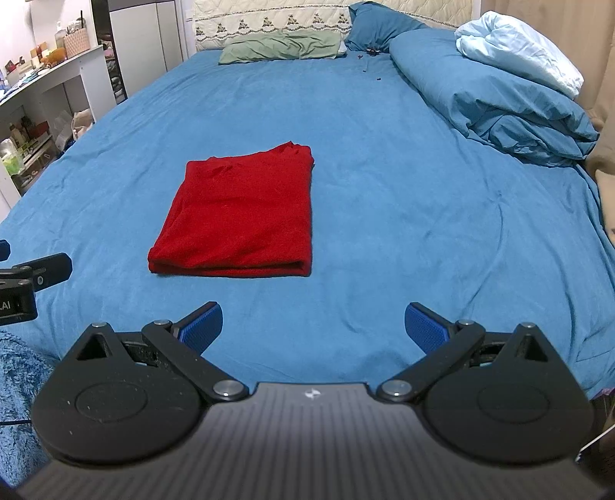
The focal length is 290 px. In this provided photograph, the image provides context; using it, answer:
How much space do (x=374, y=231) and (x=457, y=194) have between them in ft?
0.61

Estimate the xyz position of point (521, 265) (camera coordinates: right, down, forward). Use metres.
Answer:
(0.282, 0.028, 0.308)

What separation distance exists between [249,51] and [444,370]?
58.68 inches

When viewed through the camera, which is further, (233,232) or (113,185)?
(113,185)

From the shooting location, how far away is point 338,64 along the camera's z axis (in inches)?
43.43

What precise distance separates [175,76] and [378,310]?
1307mm

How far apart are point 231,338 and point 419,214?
0.969ft

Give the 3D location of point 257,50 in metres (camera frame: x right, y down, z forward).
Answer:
(-0.265, -0.945, 1.132)

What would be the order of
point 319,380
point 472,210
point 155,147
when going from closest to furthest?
point 319,380 < point 472,210 < point 155,147

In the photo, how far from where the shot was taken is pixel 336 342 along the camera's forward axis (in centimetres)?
25.1

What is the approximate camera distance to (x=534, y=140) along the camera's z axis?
1.524 ft

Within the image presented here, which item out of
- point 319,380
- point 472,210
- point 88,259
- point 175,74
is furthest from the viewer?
point 175,74

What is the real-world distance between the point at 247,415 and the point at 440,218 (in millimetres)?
389

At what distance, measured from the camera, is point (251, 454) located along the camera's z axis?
3.9 cm

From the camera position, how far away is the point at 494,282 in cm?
29.5

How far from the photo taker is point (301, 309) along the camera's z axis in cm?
27.6

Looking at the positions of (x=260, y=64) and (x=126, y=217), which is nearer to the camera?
(x=126, y=217)

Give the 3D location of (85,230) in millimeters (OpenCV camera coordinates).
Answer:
(-361, -23, 348)

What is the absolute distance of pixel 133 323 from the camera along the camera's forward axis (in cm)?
25.2

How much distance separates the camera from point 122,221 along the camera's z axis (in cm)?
36.3

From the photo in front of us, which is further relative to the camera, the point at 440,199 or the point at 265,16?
the point at 265,16

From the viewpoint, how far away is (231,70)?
1071 mm

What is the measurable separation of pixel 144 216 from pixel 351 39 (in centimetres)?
146.1
